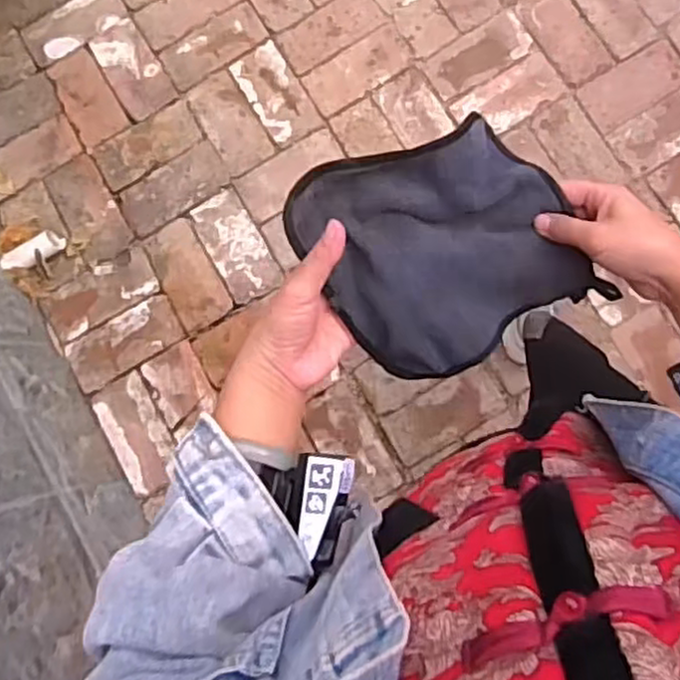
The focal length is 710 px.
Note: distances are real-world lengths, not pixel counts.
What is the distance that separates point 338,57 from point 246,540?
52.32 inches

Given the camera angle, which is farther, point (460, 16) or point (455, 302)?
point (460, 16)

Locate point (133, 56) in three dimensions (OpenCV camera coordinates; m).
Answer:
(-0.458, -0.650, 1.635)

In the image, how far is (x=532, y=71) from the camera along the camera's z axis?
144.7cm

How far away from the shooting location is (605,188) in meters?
0.509

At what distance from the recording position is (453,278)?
519 millimetres

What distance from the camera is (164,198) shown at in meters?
1.611

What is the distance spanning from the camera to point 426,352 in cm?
53.4

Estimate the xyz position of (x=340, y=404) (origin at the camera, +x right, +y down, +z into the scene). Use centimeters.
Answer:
(1.1, 12.4, 151.0)

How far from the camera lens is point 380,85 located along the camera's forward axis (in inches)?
59.85

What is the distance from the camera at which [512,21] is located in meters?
1.473

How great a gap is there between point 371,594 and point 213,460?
168mm

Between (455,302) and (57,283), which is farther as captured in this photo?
(57,283)

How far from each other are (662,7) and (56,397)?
1.510m

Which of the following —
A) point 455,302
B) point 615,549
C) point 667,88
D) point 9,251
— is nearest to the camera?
point 615,549

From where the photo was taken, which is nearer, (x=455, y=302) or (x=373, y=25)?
(x=455, y=302)

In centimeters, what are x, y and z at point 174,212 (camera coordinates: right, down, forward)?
(-34.9, -28.7, 160.5)

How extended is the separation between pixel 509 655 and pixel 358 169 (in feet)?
1.089

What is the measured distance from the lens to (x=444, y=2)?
4.962 feet

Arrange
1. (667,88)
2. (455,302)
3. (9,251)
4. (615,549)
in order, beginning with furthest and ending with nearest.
(9,251)
(667,88)
(455,302)
(615,549)

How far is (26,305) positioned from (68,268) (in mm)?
110

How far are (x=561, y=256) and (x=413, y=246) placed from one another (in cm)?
12.4

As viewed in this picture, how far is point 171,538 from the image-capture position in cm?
45.6
